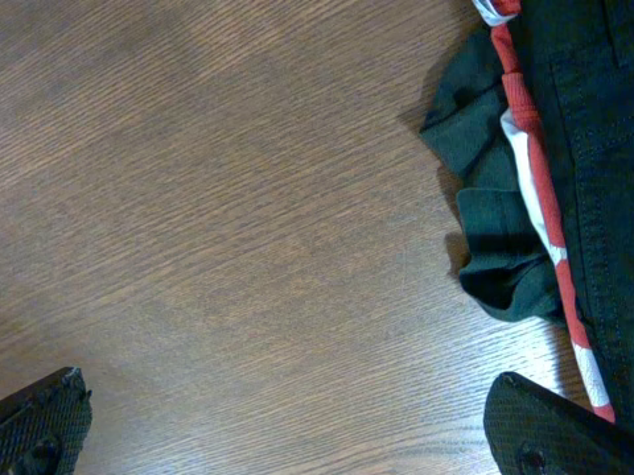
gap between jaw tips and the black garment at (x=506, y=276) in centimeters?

19.2

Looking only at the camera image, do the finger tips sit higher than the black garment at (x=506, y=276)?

no

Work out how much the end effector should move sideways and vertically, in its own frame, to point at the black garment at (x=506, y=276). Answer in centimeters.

12.3 right, 4.9 down

